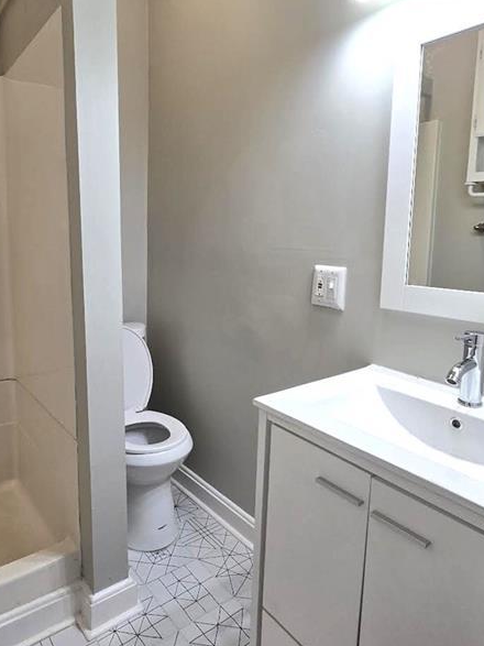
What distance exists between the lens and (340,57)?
1272 mm

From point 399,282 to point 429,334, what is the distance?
155 millimetres

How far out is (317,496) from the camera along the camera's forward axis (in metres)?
0.96

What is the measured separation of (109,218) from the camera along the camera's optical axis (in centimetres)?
123

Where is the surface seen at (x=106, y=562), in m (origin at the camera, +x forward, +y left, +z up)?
(1.41, 0.43, -0.75)

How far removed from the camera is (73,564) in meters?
1.43

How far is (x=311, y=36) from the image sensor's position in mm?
1340

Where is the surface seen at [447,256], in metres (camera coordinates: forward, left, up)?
(1.13, -0.51, 0.17)

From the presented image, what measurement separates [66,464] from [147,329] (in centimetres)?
96

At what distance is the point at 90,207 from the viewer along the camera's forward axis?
119 centimetres

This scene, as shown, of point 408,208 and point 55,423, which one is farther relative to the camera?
point 55,423

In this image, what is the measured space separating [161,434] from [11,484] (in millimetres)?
742

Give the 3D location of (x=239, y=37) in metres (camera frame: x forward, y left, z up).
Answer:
(1.59, 0.01, 1.07)

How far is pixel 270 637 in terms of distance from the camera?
113 cm

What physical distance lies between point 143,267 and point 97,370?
3.55ft

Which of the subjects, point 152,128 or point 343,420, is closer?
point 343,420

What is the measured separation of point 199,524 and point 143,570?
332mm

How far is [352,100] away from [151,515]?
1.66 meters

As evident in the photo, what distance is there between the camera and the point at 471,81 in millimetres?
1044

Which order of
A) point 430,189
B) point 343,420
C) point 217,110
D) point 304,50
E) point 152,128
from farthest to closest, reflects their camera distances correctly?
point 152,128
point 217,110
point 304,50
point 430,189
point 343,420

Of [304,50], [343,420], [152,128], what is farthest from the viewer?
[152,128]

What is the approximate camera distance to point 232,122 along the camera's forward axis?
5.46 ft
